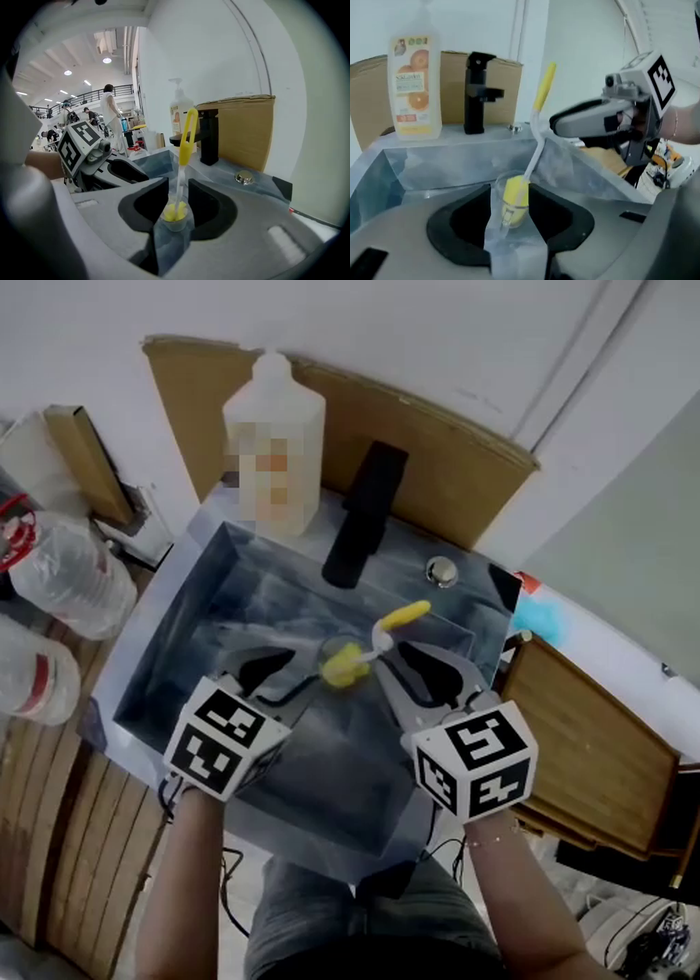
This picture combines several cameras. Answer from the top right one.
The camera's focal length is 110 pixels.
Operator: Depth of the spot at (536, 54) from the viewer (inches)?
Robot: about 13.4 inches
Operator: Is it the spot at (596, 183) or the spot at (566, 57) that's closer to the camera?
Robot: the spot at (596, 183)
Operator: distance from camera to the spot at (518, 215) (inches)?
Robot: about 6.7 inches
